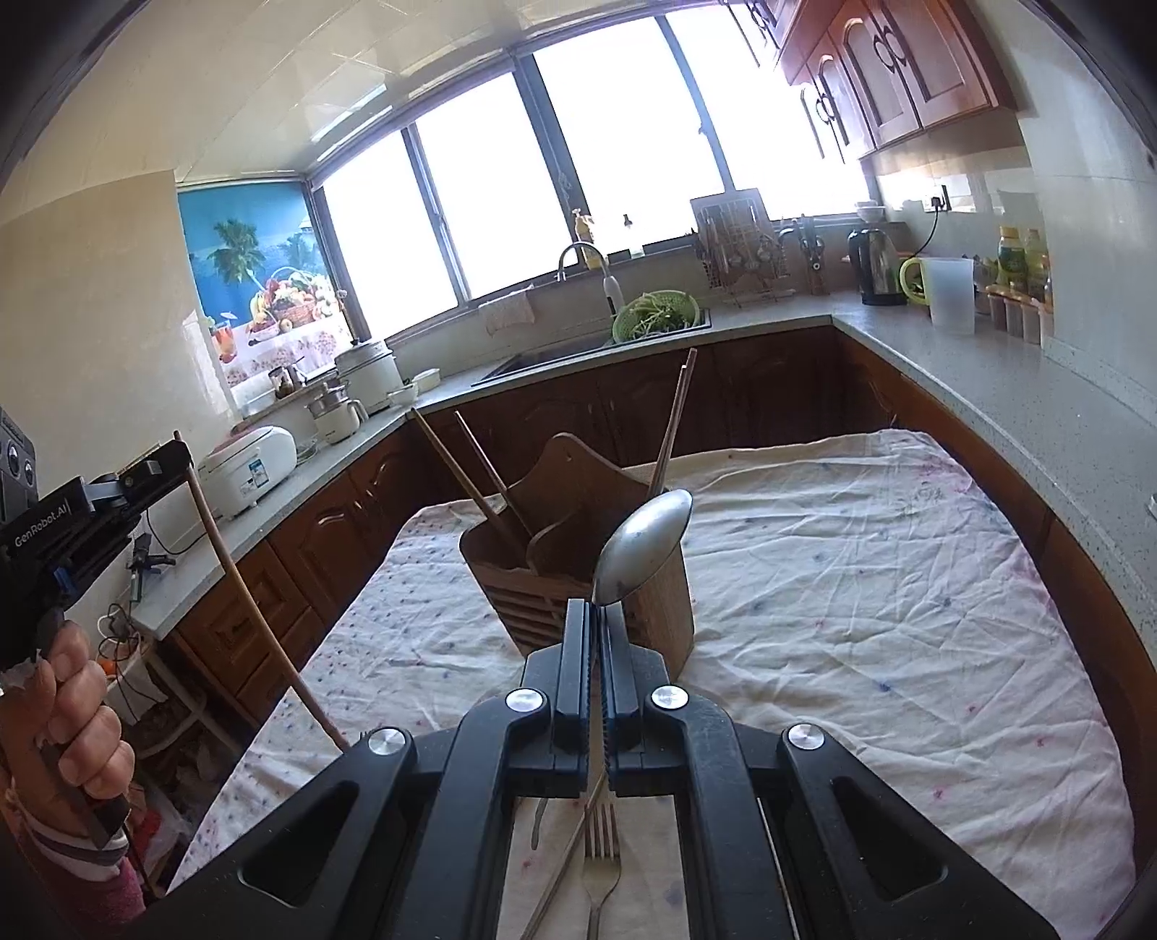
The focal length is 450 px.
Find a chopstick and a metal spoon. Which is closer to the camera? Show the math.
Chopstick: pixel (669, 442), depth ≈ 26.5 cm
Metal spoon: pixel (636, 549), depth ≈ 12.0 cm
Depths: 12.0 < 26.5
Closer: metal spoon
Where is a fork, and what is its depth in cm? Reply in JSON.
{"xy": [600, 866], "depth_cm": 20.2}
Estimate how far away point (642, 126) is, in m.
1.398
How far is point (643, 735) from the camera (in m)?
0.075
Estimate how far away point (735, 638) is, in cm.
33.6
